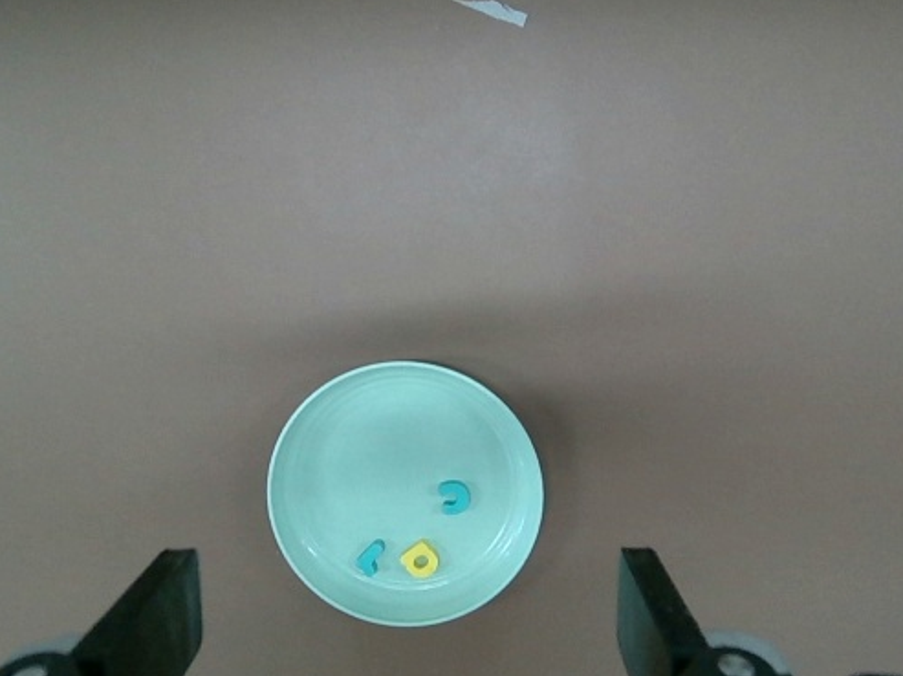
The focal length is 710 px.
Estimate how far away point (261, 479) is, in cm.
53.7
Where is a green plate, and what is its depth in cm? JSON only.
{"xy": [367, 451], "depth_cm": 52.8}
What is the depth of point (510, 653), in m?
0.546
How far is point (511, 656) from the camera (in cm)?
54.6
